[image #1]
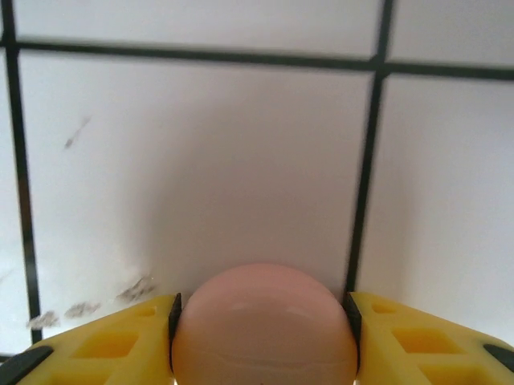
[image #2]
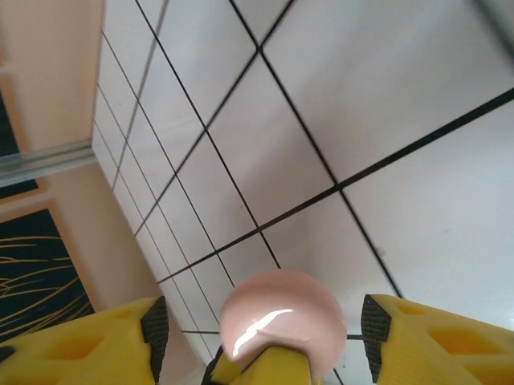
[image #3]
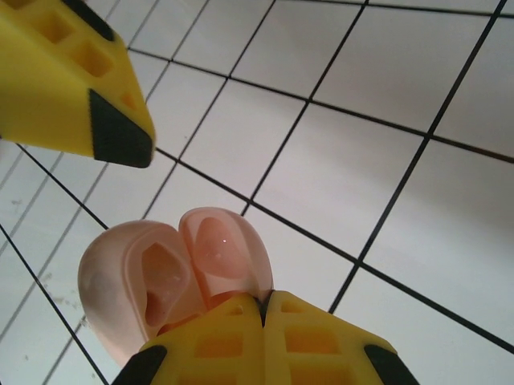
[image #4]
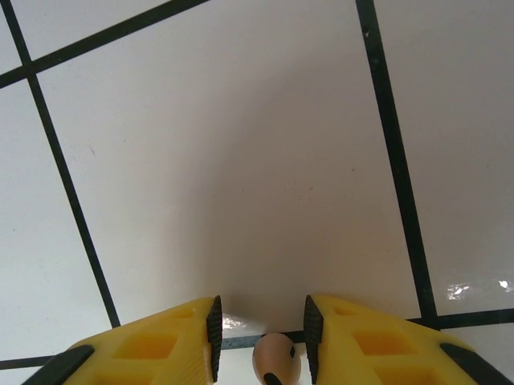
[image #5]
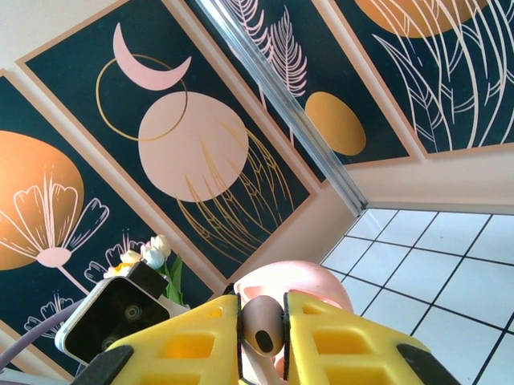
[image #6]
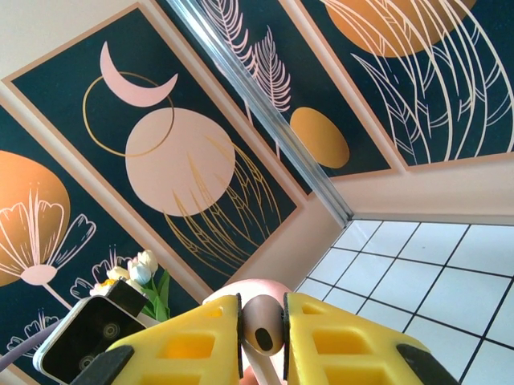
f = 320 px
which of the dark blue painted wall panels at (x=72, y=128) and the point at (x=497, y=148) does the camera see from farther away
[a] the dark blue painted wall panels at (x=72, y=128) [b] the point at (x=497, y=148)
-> [a] the dark blue painted wall panels at (x=72, y=128)
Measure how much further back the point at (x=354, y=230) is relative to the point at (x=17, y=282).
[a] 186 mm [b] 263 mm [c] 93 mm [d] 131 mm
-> [a] 186 mm
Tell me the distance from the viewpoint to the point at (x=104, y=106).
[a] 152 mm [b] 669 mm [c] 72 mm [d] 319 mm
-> [b] 669 mm
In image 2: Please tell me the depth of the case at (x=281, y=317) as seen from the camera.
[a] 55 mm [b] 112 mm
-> [b] 112 mm
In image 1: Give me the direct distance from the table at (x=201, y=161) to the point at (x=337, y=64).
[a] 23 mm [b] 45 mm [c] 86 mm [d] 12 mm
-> [b] 45 mm
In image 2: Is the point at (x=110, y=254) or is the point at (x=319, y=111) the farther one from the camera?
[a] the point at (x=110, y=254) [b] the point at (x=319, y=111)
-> [a] the point at (x=110, y=254)
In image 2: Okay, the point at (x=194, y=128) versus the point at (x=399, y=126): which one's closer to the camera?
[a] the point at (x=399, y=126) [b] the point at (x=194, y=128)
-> [a] the point at (x=399, y=126)
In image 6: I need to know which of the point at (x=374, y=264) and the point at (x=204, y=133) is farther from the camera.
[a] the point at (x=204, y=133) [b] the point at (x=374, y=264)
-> [a] the point at (x=204, y=133)
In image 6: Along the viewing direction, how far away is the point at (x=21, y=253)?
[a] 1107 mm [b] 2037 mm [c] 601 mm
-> [c] 601 mm
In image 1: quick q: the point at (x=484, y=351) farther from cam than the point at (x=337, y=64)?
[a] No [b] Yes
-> [a] No
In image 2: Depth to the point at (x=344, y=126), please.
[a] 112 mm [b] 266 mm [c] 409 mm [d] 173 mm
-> [d] 173 mm
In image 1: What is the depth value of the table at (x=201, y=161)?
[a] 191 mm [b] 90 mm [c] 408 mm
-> [b] 90 mm
